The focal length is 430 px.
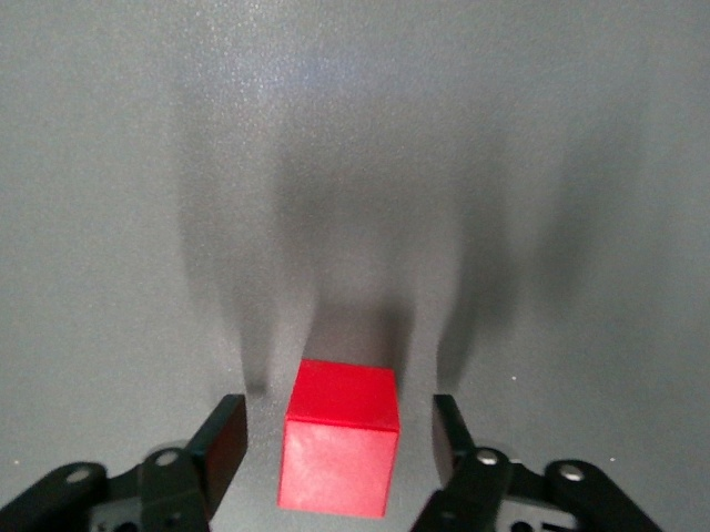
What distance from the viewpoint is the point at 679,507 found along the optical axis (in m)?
0.174

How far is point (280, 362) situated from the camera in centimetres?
15.8

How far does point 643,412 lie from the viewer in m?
0.162

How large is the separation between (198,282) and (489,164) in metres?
0.106

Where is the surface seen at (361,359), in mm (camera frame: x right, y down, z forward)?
(1, 34, 157)

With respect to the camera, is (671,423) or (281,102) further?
(671,423)

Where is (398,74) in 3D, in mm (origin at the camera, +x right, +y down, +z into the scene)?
(13, -59, 131)

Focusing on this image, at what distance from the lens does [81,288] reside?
15.0cm

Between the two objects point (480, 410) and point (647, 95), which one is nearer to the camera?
point (647, 95)

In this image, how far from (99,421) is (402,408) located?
0.384 ft

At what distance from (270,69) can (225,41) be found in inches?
0.60

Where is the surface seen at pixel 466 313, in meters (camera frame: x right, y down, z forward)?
(0.039, 0.016, 0.153)

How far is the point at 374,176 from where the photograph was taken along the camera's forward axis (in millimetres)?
140

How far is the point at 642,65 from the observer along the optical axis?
5.11 inches

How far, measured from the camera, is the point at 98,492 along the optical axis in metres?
0.102

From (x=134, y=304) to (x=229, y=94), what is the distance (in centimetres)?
8.0

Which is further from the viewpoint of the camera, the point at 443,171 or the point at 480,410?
the point at 480,410

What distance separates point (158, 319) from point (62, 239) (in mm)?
41

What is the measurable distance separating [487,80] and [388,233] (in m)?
0.056

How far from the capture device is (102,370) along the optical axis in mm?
159

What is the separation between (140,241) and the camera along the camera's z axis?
5.74 inches
